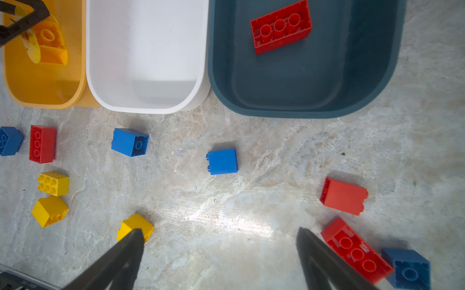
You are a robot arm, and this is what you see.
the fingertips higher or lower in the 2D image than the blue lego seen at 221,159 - lower
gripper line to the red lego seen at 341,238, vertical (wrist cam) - down 8.9 cm
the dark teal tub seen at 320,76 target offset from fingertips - right 12.7 cm, up 6.7 cm and forward 15.2 cm
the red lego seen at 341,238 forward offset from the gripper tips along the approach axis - 6.0 cm
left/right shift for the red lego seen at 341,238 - right 14.3 cm
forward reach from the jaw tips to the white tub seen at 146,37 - 24.2 cm
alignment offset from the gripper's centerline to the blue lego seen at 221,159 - right 0.4 cm and down 3.2 cm
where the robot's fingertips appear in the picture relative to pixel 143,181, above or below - below
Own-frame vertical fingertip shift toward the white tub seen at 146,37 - up
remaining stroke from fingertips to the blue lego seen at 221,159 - 13.3 cm
